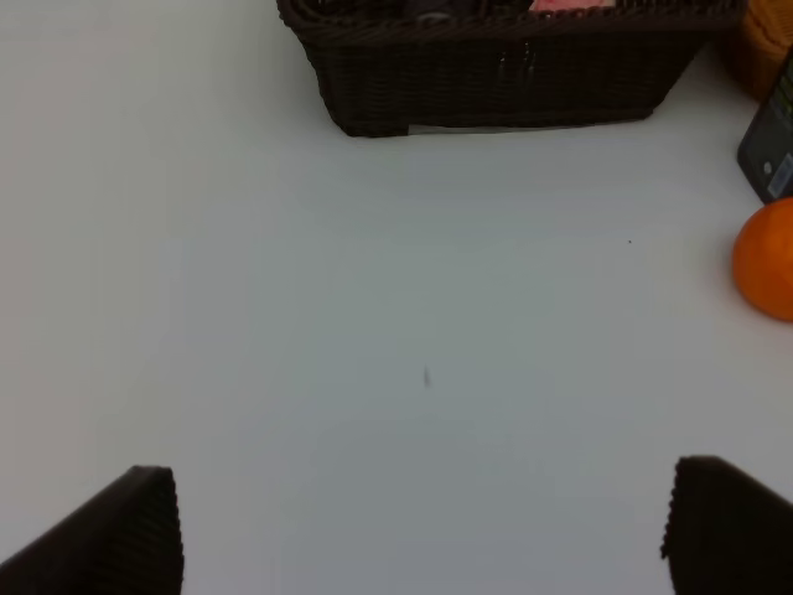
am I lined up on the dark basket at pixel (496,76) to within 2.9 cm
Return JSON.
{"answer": false}
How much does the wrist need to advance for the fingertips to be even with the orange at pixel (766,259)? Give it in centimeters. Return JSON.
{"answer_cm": 31.4}
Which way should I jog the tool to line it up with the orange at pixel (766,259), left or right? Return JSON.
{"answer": "right"}
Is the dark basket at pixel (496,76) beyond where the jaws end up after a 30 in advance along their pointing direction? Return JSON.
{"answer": false}
